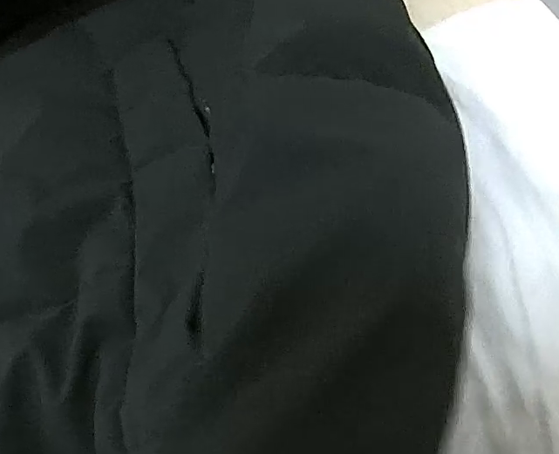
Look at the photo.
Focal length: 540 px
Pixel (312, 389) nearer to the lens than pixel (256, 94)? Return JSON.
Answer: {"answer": true}
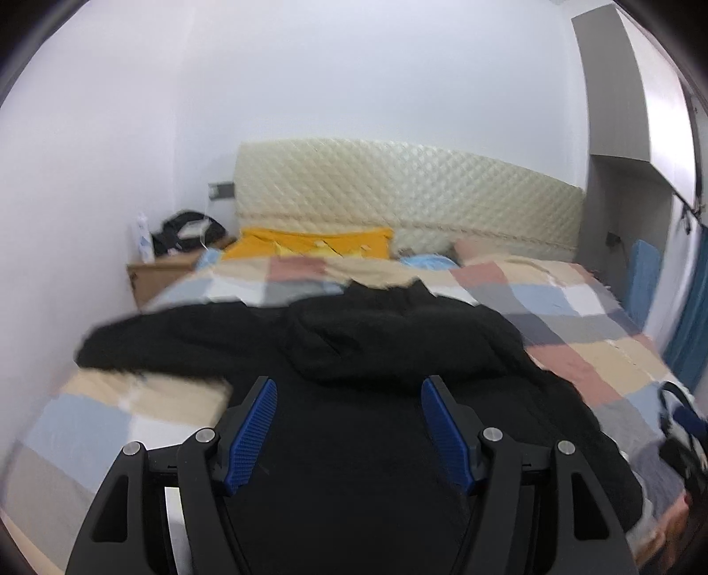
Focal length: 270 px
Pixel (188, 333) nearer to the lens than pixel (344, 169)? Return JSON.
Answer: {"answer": true}
